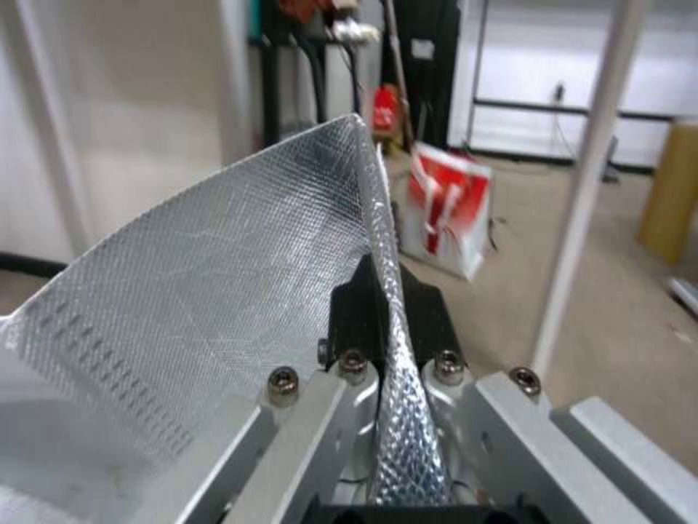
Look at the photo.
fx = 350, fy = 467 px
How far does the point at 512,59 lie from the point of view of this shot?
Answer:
About 254.0 centimetres.
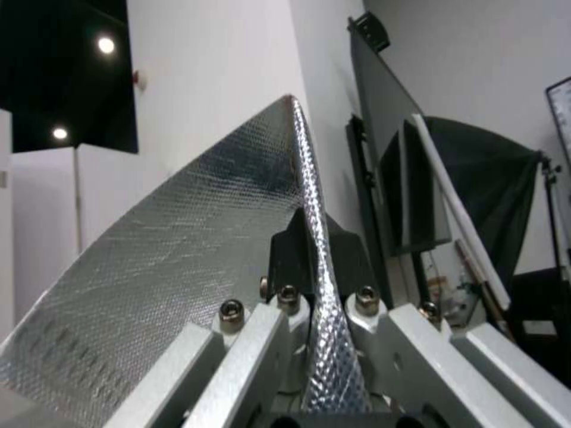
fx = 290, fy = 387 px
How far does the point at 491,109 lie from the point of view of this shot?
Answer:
About 236.3 centimetres.
